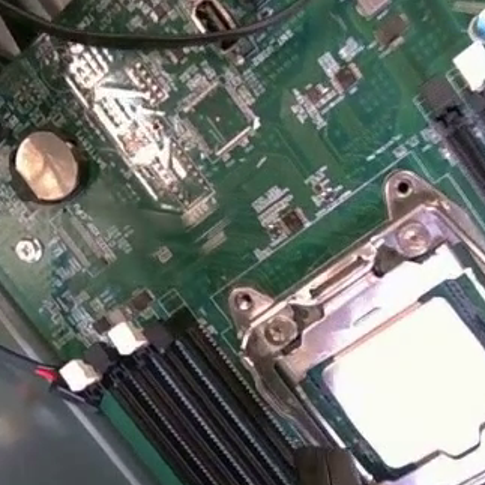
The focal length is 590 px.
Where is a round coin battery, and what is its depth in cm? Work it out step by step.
Position in the image: (47, 165)
Endpoints: (25, 136), (71, 193)
Span in pixels = sqrt((71 - 25)^2 + (193 - 136)^2) = 73 px
Actual span ≈ 2.1 cm
Distance from the camera = focal length * actual span / span in pixels = 590 * 2.1 / 73 = 17.0 cm
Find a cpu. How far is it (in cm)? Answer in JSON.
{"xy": [413, 382], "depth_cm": 16.9}
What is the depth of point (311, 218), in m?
0.17
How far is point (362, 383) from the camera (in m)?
0.17
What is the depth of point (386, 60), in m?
0.16
